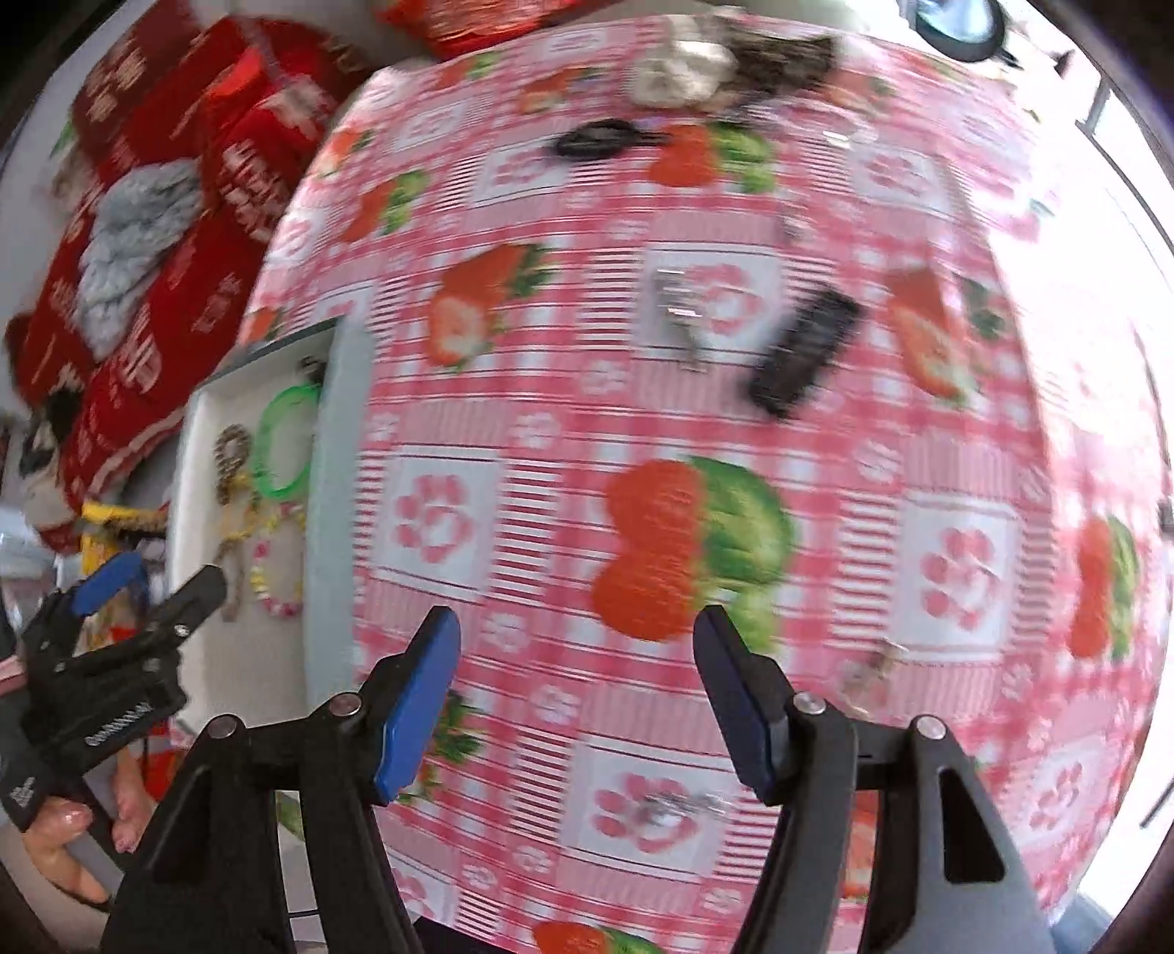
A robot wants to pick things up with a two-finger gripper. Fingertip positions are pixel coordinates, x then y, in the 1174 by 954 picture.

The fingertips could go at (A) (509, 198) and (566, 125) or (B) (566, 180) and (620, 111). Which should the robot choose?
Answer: B

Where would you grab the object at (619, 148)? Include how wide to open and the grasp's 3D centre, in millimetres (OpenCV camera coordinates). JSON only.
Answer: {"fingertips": [[568, 178], [627, 112]], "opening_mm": 86, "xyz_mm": [17, -242, 234]}

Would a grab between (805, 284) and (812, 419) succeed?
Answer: No

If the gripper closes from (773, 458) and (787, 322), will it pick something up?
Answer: No

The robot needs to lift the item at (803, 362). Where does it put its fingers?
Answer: [[741, 306], [866, 410]]

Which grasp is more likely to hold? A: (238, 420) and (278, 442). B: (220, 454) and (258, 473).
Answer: B

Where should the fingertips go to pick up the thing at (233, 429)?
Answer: [[226, 522], [248, 410]]

